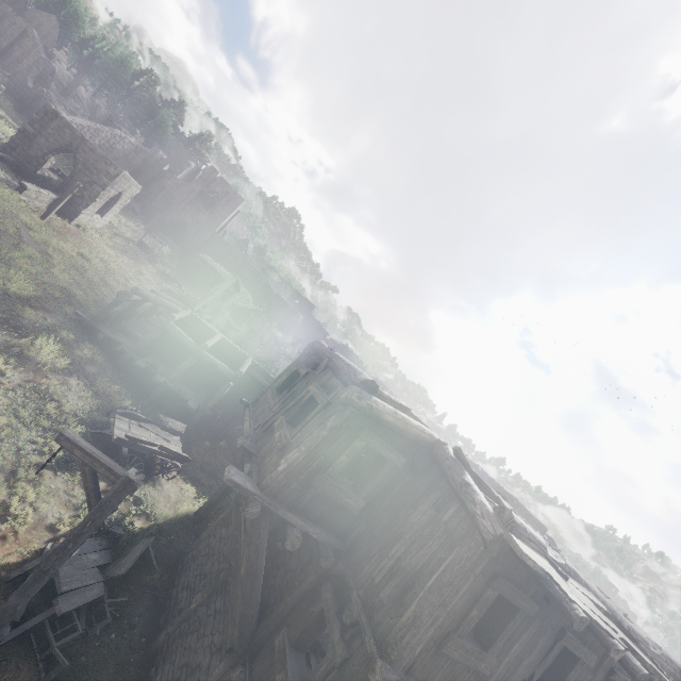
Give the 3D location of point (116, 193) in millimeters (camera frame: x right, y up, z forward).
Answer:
(-18727, 12322, 28469)

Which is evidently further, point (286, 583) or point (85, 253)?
point (85, 253)

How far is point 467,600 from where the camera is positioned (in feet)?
17.6

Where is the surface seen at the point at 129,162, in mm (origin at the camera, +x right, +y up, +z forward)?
(-26150, 22066, 42156)

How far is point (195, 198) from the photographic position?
152 feet

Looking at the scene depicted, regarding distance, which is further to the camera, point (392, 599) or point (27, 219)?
point (27, 219)

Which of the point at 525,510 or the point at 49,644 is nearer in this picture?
the point at 49,644

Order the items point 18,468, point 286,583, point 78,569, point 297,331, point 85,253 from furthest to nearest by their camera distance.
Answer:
point 297,331
point 85,253
point 18,468
point 78,569
point 286,583

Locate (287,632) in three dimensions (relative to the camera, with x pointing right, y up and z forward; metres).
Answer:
(-1.02, -5.65, 6.59)

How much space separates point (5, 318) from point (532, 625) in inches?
740

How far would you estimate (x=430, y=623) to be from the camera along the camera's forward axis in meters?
5.14

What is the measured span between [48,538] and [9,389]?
17.6ft

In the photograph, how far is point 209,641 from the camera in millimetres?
7695

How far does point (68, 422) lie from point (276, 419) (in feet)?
29.0

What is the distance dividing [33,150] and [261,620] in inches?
1314

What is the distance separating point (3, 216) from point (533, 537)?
83.5ft

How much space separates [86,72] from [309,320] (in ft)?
238

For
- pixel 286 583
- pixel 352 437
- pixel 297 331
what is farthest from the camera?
pixel 297 331

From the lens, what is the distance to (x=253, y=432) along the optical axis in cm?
887

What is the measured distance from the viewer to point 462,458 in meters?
6.86

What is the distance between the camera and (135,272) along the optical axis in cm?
3050

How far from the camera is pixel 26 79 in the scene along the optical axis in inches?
1451

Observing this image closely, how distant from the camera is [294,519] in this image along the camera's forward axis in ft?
21.3
